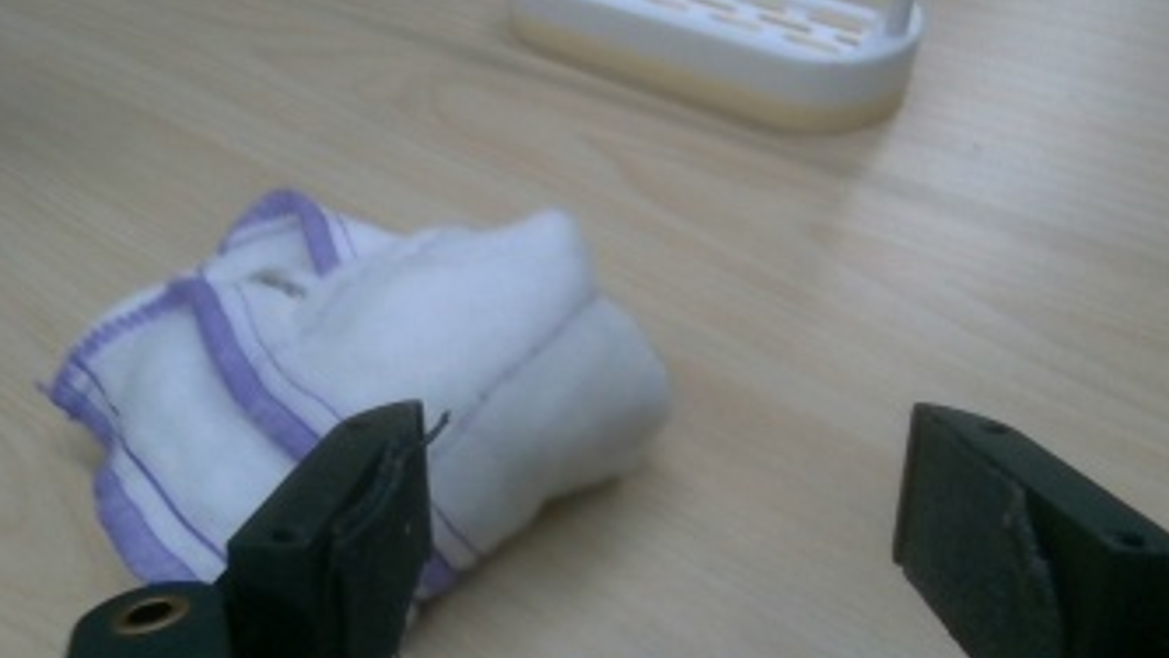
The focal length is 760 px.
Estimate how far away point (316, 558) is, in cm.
6.7
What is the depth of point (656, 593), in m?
0.156
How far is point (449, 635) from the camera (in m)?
0.153
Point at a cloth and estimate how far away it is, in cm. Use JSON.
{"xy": [334, 320], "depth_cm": 15.3}
